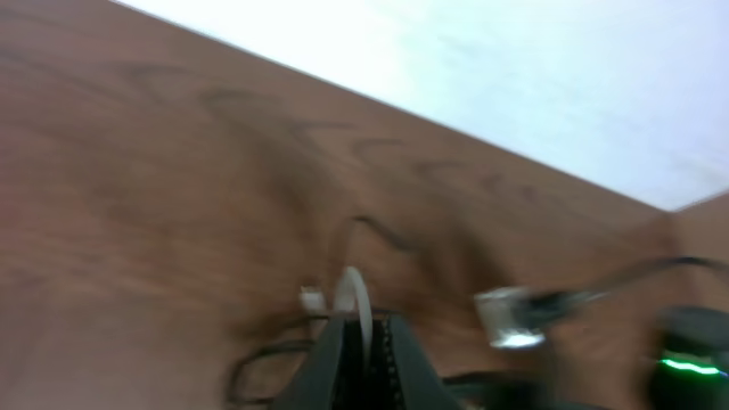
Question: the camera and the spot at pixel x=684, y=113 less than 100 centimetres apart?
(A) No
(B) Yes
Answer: B

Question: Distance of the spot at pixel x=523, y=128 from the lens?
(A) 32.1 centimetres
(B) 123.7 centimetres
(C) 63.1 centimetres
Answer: C

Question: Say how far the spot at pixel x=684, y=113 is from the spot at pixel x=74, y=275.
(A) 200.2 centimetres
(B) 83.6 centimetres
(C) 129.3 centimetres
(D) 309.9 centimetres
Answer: B

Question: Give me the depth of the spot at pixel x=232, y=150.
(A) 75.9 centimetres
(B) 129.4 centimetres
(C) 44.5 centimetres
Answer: C

